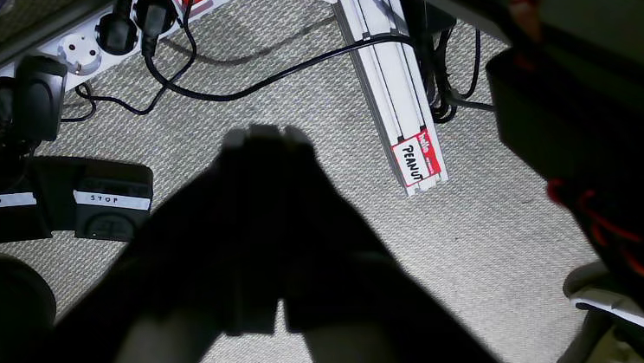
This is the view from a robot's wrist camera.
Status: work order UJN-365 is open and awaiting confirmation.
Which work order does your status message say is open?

Work order UJN-365

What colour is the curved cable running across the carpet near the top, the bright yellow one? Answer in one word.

Black

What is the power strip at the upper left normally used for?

It is used to supply mains electricity to several plugged-in devices at once.

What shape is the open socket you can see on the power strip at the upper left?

Round

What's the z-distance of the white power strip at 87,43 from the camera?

Approximately 17.0 inches.

